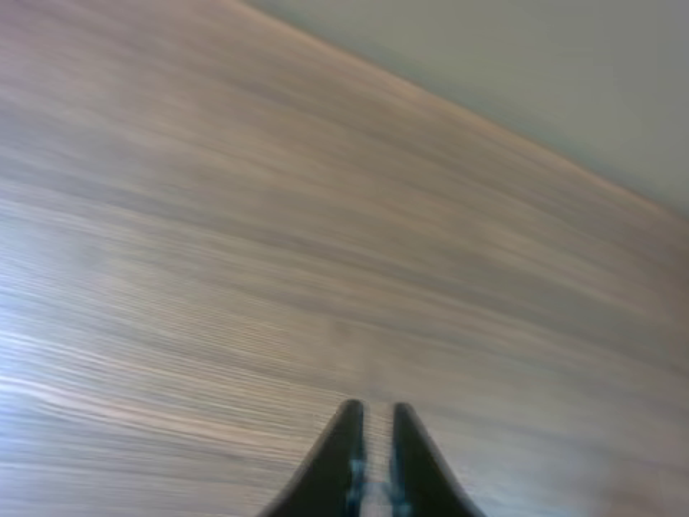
In the depth comparison of the point at (250, 432) and the point at (385, 230), the closer one is the point at (250, 432).
The point at (150, 266) sits thirty-two centimetres from the camera.
The depth of the point at (194, 292) is thirty-two centimetres.
The distance from the camera to the point at (343, 72) is forty-six centimetres.
